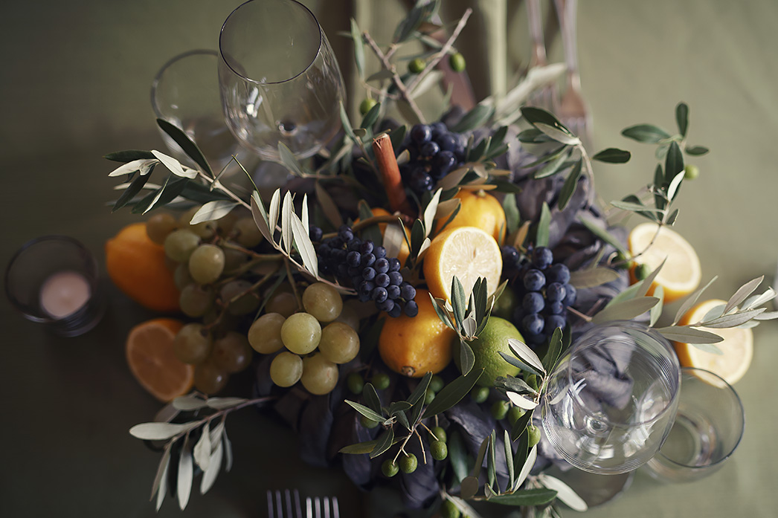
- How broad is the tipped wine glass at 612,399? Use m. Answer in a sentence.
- The physical width of the tipped wine glass at 612,399 comes out to 0.093 metres.
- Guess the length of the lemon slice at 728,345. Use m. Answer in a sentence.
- Lengthwise, the lemon slice at 728,345 comes in at around 0.065 metres.
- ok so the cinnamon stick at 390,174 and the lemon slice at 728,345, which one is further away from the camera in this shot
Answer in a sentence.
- Between the lemon slice at 728,345 and the cinnamon stick at 390,174, the one that lies farther from the camera is the lemon slice.
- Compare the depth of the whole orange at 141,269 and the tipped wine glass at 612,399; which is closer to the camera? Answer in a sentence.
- Comparing the whole orange at 141,269 with the tipped wine glass at 612,399, the nearer to the camera is the tipped wine glass.
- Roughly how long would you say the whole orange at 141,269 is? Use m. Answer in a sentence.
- Along its longest axis, the whole orange at 141,269 measures 0.069 metres.
